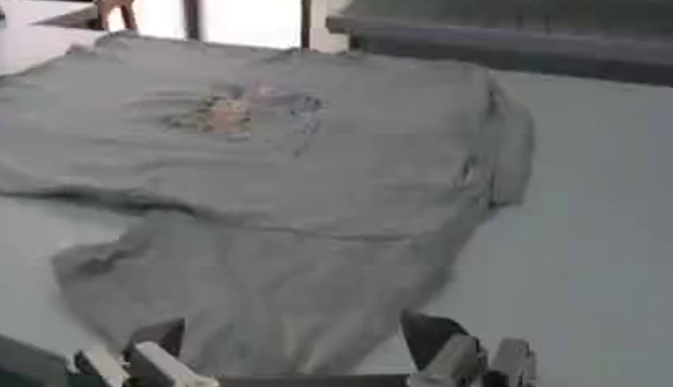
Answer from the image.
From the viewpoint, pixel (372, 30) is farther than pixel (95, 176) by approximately 83.3 centimeters.
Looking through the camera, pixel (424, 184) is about 42.4 centimeters away.
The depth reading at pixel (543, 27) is 121.9 centimeters.
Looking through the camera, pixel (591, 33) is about 116.6 centimeters away.
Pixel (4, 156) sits 43.6 centimeters from the camera.
